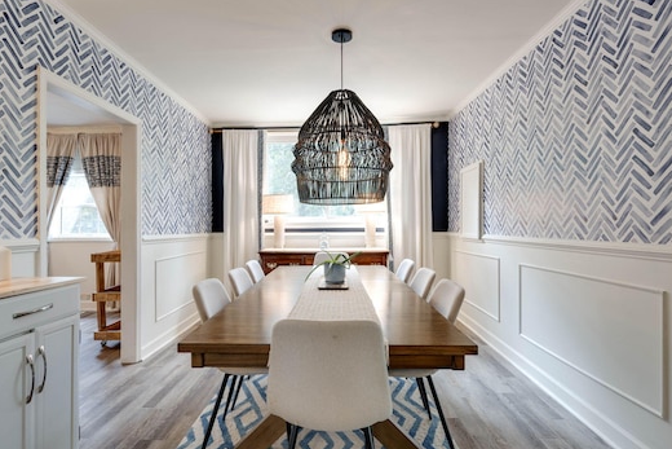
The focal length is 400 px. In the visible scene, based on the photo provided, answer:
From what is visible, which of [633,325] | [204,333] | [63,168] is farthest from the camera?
[63,168]

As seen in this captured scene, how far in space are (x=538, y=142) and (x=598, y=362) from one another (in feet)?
4.85

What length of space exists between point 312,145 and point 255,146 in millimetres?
2858

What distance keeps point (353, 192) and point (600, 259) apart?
1.40 metres

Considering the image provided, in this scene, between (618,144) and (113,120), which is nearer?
(618,144)

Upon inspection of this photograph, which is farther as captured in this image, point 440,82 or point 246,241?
point 246,241

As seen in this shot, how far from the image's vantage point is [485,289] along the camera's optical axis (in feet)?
12.7

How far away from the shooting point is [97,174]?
499cm

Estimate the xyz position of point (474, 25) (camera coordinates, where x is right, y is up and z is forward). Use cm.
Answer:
(91, 131, 268)

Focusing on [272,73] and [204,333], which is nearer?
[204,333]

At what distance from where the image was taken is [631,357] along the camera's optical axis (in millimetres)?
1999

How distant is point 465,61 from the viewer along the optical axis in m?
3.30

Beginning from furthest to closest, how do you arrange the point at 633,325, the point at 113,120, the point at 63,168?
the point at 63,168
the point at 113,120
the point at 633,325

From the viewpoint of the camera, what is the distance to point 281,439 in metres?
2.07

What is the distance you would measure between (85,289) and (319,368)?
505 centimetres

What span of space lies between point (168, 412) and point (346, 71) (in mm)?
2875

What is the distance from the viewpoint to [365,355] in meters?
1.30

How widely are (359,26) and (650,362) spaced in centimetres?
244

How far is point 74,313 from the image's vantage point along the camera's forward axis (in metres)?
1.73

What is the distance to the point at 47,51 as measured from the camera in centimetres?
226

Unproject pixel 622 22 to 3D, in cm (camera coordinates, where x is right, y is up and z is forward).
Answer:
(141, 100, 204)

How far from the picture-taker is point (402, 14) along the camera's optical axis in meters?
2.50

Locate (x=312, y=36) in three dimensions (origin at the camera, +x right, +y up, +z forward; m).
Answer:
(-0.17, 1.30, 2.79)
